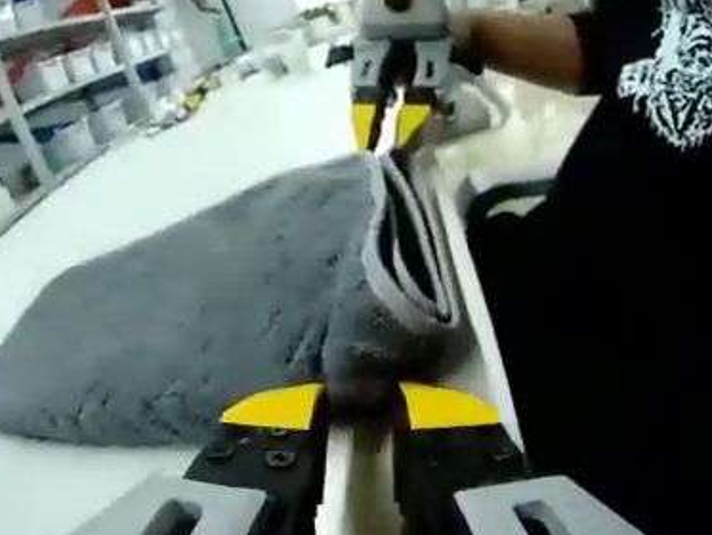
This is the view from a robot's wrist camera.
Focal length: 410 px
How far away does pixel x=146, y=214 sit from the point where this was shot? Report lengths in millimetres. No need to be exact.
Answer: about 442 mm
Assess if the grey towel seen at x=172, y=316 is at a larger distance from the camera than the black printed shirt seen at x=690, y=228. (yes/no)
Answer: yes
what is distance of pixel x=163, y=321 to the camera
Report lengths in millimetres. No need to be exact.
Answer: about 194 mm
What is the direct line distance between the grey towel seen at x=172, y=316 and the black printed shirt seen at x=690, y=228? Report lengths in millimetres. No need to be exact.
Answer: about 262 mm
